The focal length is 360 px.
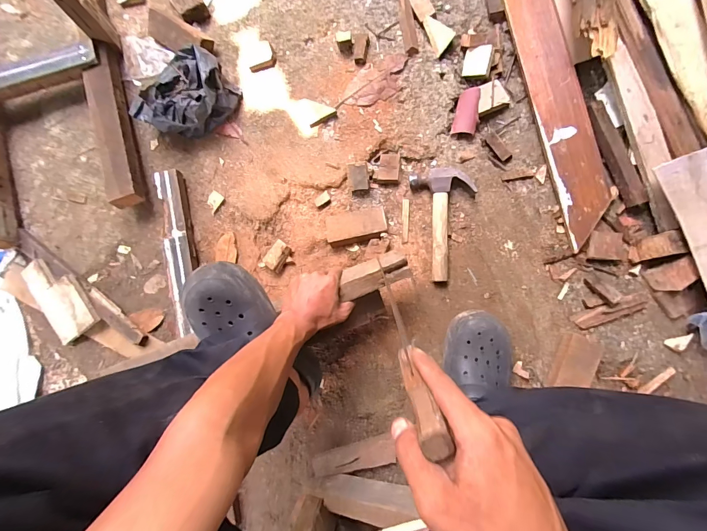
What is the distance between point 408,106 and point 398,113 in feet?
0.07

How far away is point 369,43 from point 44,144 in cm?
76.7

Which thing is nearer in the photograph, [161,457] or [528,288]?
[161,457]

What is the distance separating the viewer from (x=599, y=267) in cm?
67.3

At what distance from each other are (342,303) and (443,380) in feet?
1.07

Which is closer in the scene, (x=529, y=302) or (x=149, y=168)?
(x=529, y=302)

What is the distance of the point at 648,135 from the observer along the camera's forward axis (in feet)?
2.11

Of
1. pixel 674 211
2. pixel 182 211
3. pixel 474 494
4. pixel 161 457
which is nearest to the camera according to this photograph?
pixel 474 494

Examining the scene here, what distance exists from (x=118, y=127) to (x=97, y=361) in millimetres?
481

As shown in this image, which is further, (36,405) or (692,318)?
(692,318)

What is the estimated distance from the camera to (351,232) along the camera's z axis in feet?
2.35

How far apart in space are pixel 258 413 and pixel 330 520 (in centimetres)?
43.3

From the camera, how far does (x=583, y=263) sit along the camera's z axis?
0.68m

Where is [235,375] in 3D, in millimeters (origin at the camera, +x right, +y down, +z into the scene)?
(-107, 100, 331)

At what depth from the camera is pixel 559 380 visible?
627mm

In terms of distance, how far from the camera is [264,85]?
773 mm

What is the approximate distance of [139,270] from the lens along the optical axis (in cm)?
76.7

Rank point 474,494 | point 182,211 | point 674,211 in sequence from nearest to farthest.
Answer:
point 474,494 < point 674,211 < point 182,211

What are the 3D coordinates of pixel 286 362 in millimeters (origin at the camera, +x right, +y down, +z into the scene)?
(-77, 111, 417)

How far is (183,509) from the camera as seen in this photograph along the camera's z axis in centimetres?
22.9

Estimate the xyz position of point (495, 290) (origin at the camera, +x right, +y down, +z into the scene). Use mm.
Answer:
(270, 48, 690)

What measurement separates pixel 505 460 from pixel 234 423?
0.20 meters

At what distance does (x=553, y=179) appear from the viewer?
0.69 meters
